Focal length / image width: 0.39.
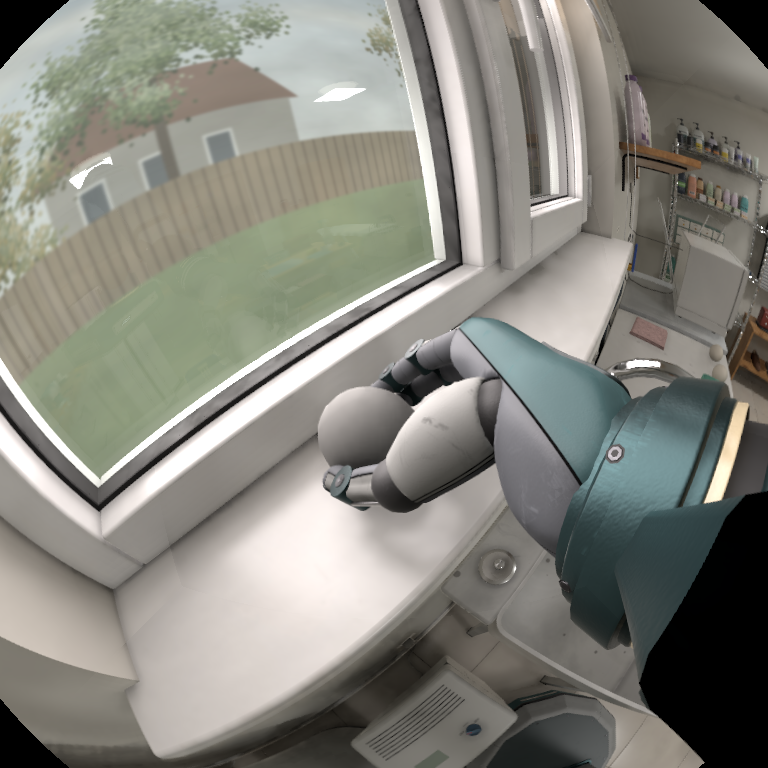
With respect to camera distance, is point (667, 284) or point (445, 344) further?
point (667, 284)

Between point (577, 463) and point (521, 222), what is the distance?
35.3cm

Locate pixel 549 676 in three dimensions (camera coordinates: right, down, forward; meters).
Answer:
(0.632, 1.117, 0.616)

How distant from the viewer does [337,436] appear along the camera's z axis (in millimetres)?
152

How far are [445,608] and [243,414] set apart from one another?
1.188 metres

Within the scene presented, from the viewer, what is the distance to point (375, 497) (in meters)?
0.105

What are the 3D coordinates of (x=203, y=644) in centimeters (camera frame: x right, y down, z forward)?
(-11.4, 16.5, 11.3)

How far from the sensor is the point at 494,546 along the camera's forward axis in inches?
17.95

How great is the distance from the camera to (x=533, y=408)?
64 mm

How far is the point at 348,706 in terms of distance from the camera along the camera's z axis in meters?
0.701

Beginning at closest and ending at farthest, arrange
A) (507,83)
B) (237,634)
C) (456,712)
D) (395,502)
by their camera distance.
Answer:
(395,502) → (237,634) → (507,83) → (456,712)

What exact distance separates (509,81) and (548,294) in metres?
0.282

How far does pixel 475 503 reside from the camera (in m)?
0.170

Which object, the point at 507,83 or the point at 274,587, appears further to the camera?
the point at 507,83

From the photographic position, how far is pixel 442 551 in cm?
15.1

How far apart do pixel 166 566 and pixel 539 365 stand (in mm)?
267

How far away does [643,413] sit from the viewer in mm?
43

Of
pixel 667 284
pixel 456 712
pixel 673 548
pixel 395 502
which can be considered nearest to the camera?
pixel 673 548

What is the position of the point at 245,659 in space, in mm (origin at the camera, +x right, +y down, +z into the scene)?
(-81, 161, 108)

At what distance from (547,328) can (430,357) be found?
0.697 feet

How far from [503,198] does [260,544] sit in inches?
15.79

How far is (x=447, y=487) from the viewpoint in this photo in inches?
3.61

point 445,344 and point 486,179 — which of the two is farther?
point 486,179
